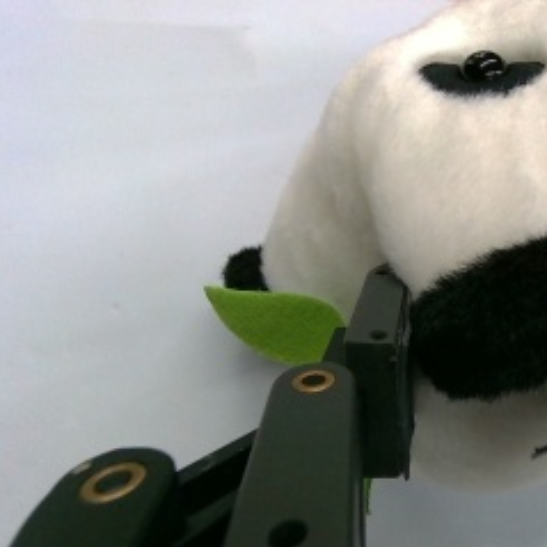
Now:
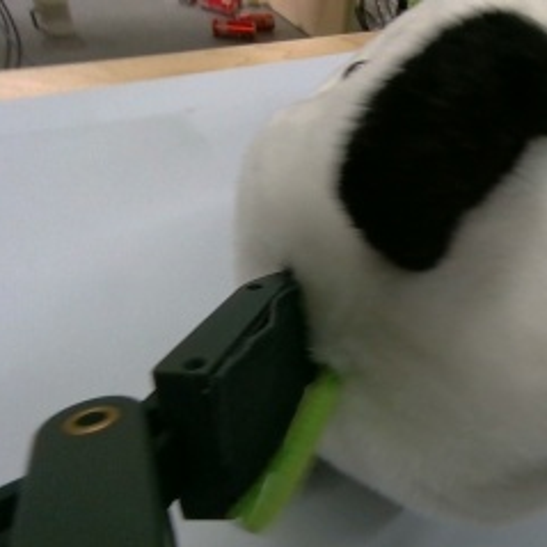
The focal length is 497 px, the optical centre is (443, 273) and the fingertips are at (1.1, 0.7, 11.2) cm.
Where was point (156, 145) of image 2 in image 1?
[207, 56]
